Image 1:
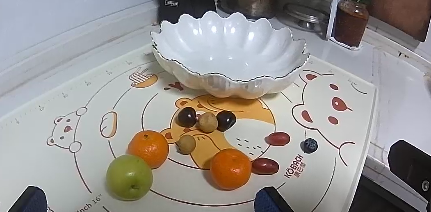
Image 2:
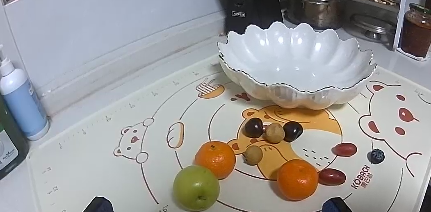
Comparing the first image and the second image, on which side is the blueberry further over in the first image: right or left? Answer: left
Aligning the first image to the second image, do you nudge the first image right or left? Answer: right
